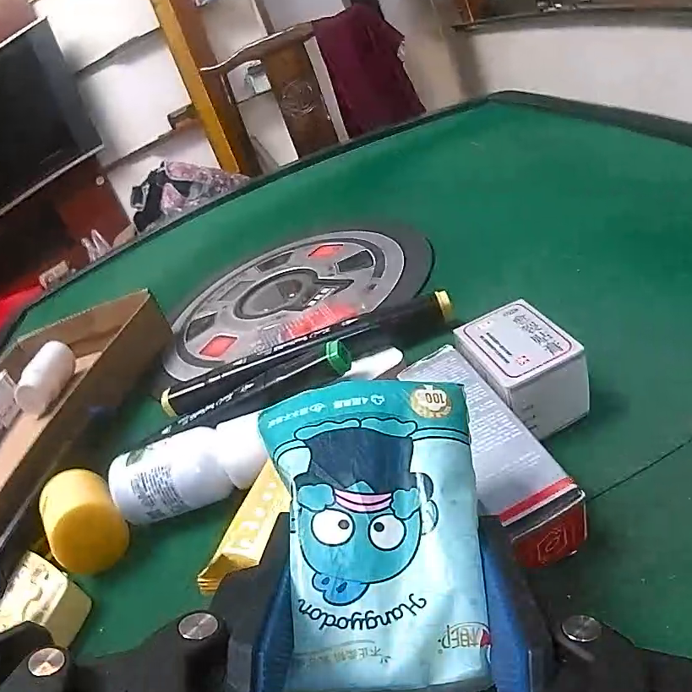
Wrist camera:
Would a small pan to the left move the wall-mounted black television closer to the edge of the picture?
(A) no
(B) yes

(A) no

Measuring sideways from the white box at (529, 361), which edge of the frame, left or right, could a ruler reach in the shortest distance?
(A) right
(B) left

(A) right

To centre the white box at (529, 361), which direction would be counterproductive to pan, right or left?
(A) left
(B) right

(A) left

